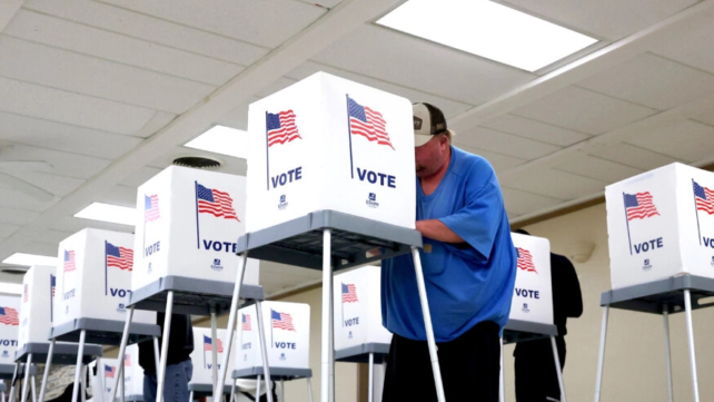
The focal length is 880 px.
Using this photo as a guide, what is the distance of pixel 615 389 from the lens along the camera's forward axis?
662 cm

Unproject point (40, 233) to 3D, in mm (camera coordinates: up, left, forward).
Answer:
(-298, 2917, 8071)

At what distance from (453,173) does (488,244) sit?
0.26m

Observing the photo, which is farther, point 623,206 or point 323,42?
point 323,42

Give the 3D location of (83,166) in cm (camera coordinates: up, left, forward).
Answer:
(25, 200, 642)

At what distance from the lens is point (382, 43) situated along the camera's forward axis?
458 cm

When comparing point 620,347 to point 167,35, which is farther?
point 620,347

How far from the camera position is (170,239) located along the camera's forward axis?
114 inches

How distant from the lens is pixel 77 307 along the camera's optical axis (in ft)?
11.4

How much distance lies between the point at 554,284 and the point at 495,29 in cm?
131

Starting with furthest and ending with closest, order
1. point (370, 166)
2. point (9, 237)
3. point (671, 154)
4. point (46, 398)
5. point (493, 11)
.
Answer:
point (9, 237) → point (671, 154) → point (46, 398) → point (493, 11) → point (370, 166)

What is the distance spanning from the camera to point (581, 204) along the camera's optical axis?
7172 mm

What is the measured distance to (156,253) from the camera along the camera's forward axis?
2.95m

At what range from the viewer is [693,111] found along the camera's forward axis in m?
5.43

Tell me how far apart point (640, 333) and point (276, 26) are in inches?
147

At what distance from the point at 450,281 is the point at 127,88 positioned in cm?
349

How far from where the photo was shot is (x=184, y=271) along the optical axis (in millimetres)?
2885

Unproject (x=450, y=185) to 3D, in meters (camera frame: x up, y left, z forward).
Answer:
(0.04, -0.24, 2.30)

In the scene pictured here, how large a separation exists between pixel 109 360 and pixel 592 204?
158 inches

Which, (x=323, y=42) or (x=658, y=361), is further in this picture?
(x=658, y=361)

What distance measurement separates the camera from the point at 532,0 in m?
4.17

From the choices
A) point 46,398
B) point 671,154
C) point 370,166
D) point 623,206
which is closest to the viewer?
point 370,166

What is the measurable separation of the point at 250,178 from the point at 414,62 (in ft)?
9.16
